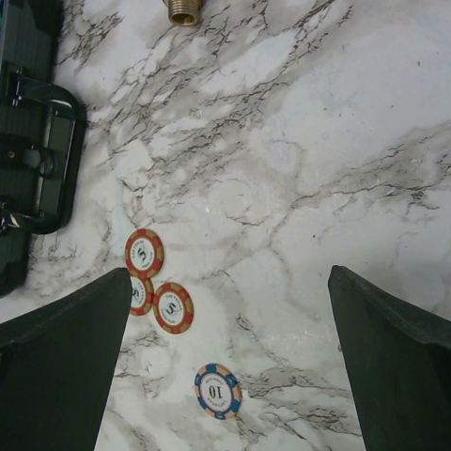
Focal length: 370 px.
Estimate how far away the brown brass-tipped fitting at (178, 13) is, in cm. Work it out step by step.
Actual size ≈ 2.0 cm
Edges: (168, 13), (198, 13)
Size in the image = 198 - 168 = 30 px
Distance from the camera = focal length × actual size / size in the image = 370 × 2.0 / 30 = 24.7 cm
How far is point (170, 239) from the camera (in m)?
0.285
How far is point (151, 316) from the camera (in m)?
0.301
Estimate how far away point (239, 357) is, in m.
0.257
